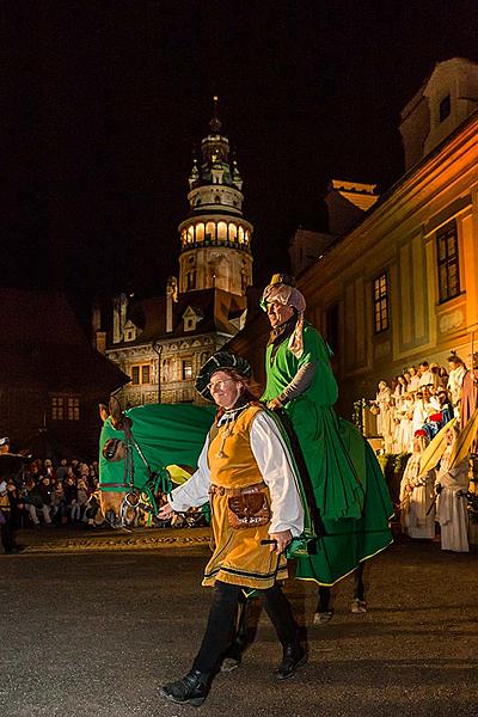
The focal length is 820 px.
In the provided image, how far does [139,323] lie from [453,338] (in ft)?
207

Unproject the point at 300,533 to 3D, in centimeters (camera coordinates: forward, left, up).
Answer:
(473, -36, -101)

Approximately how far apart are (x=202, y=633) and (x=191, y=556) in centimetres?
655

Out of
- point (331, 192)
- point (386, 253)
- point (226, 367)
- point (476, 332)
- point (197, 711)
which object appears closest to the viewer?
point (197, 711)

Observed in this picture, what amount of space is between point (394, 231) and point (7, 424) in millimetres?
26980

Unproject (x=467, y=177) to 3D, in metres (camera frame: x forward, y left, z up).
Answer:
(17.61, -4.91, 3.89)

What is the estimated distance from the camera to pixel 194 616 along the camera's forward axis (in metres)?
7.27

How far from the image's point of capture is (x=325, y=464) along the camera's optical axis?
19.8ft

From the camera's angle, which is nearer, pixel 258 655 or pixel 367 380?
pixel 258 655

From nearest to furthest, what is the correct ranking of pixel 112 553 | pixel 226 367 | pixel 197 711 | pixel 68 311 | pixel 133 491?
pixel 197 711, pixel 226 367, pixel 133 491, pixel 112 553, pixel 68 311

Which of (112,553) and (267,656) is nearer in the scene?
(267,656)

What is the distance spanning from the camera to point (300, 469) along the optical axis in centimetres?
544

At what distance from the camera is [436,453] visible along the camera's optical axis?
1389 centimetres

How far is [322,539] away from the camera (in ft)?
20.4

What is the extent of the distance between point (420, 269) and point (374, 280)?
3.08 meters

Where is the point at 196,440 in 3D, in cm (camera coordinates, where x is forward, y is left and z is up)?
(634, 33, -63)

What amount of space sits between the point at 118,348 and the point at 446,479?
215 feet

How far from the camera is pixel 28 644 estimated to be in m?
6.08

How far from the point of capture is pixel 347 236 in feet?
77.8

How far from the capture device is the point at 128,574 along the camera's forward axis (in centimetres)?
1054

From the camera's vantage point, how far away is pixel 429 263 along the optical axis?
63.7ft

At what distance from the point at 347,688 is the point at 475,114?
546 inches
